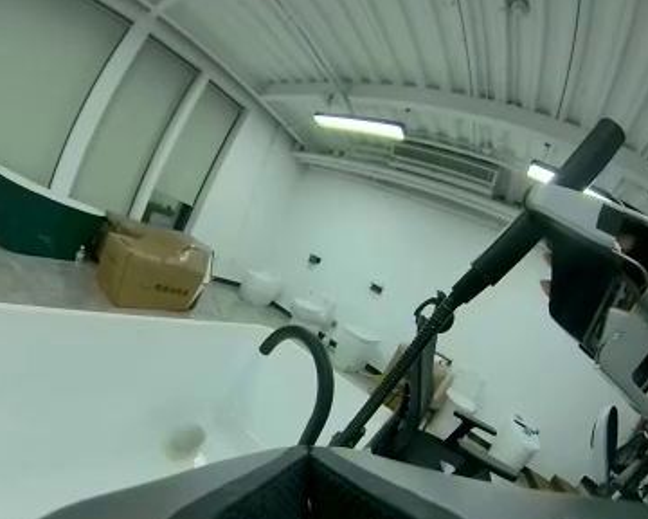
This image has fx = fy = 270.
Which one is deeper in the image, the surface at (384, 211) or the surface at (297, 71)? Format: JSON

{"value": "surface at (384, 211)"}

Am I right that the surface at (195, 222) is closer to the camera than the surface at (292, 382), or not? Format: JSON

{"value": false}

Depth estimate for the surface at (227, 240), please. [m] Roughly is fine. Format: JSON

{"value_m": 4.1}

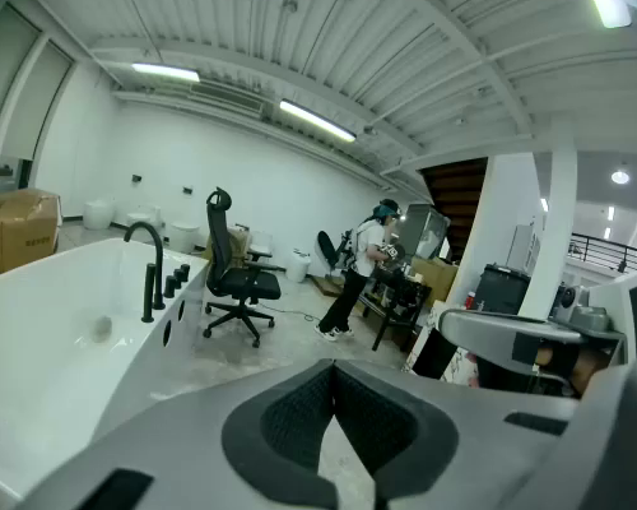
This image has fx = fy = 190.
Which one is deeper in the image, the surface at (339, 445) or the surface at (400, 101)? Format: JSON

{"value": "surface at (400, 101)"}

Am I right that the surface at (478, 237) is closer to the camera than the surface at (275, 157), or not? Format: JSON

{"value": true}

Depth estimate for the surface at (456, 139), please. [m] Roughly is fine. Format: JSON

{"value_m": 2.0}

